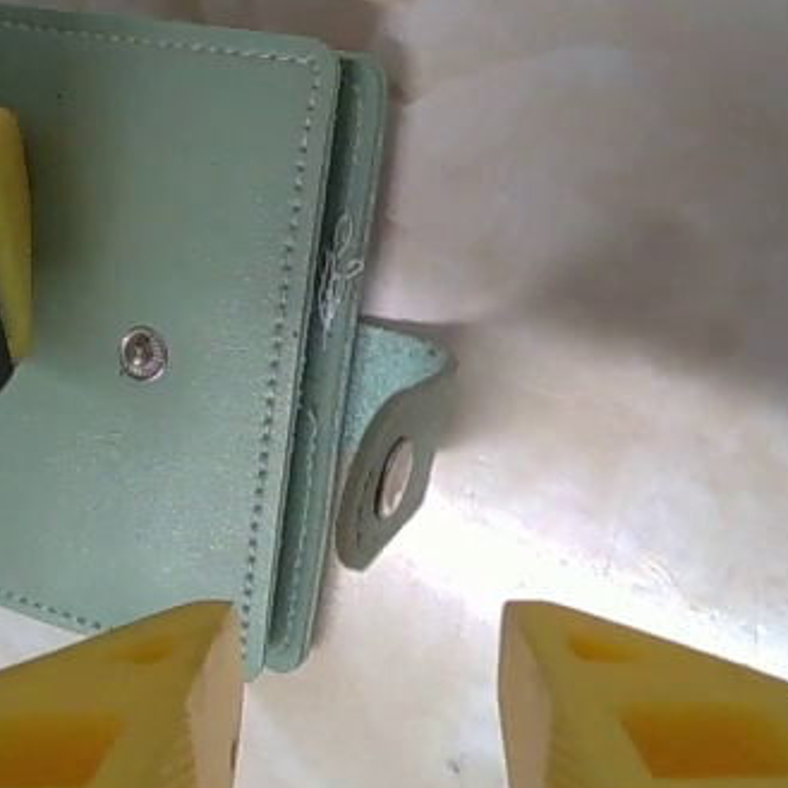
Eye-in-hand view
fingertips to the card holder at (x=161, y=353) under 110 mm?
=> yes
